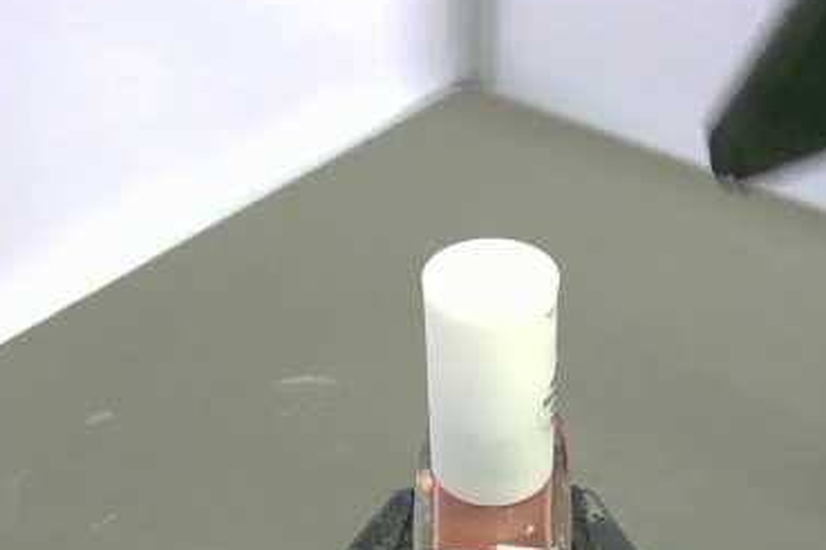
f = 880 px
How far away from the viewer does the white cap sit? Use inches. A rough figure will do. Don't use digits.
Four inches
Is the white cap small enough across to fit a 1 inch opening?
Yes
